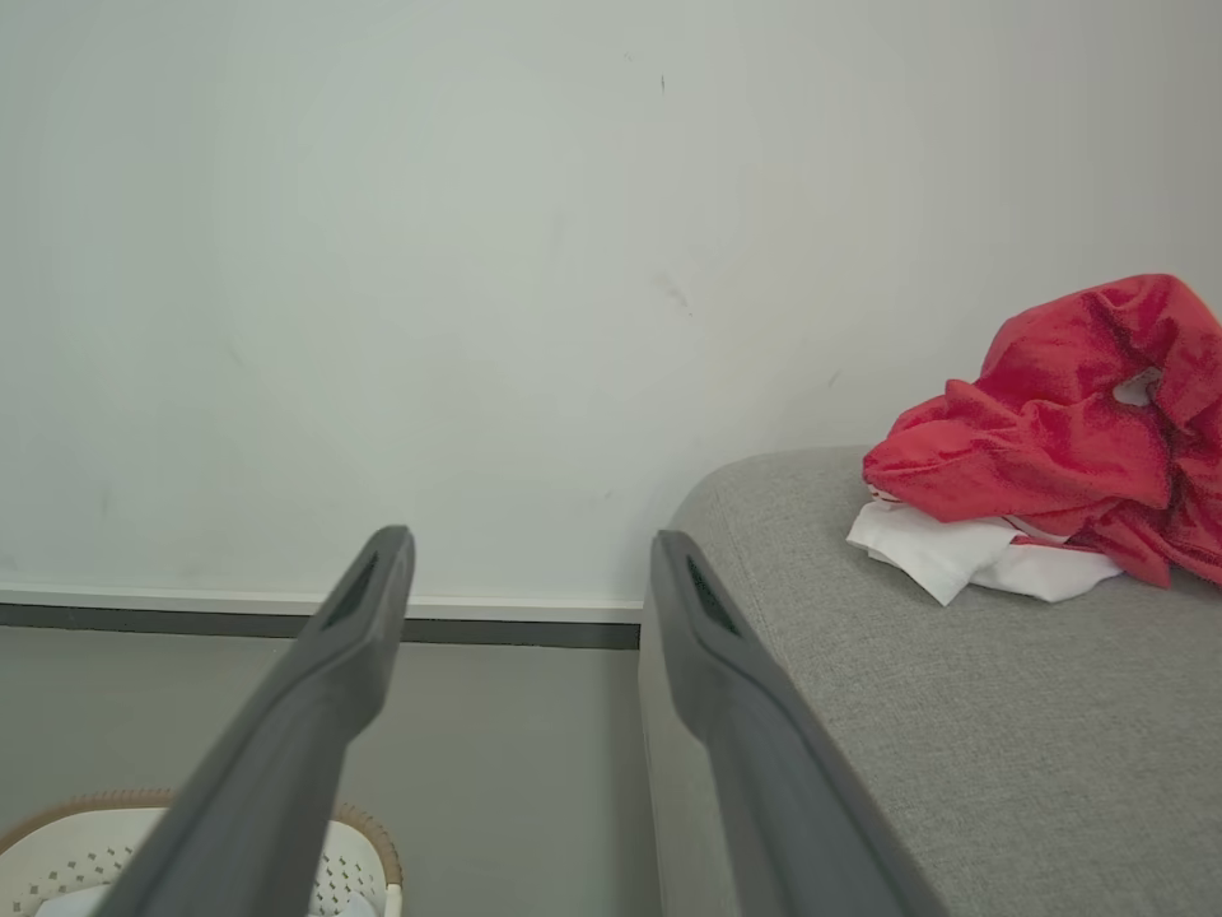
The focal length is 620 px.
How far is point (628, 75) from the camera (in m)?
0.48
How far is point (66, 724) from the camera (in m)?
0.69
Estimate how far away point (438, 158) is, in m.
0.52
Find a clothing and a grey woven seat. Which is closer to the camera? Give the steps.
Clothing: pixel (1096, 438), depth ≈ 28.3 cm
Grey woven seat: pixel (1001, 739), depth ≈ 23.8 cm
Comparison: 23.8 < 28.3
Closer: grey woven seat
